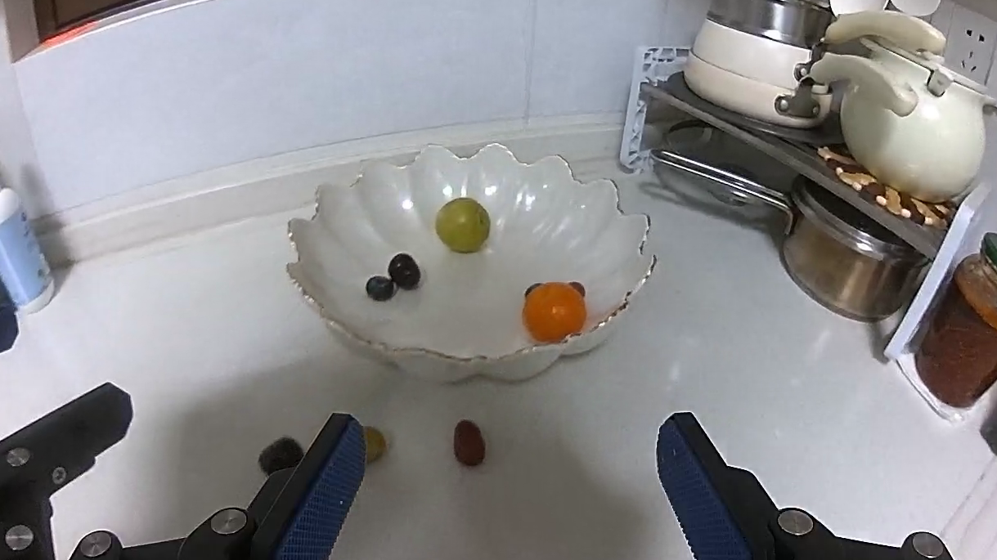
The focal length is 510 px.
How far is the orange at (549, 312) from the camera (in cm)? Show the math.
True size ≈ 4.4 cm
Endpoints: (523, 312), (586, 312)
Size in the image = 586 - 523 = 63 px
Distance from the camera = focal length × true size / size in the image = 510 × 4.4 / 63 = 35.6 cm
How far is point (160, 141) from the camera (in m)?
0.42
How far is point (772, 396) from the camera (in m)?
0.34
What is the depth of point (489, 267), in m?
0.44
